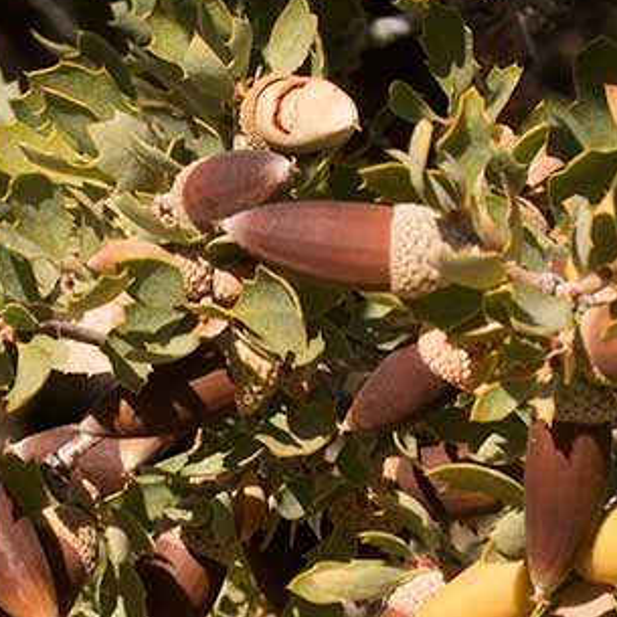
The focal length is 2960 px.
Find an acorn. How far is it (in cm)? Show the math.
Location: (346, 243)
Edges: (221, 227), (446, 253)
Size in the image = √((446 − 221)² + (253 − 227)²) = 226 px
Physical size ≈ 3.0 cm
Depth = focal length × physical size ÷ size in the image = 2960 × 3.0 ÷ 226 = 39.3 cm
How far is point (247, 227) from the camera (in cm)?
40.4
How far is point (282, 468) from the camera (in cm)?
43.6
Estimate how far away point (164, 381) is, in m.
0.42
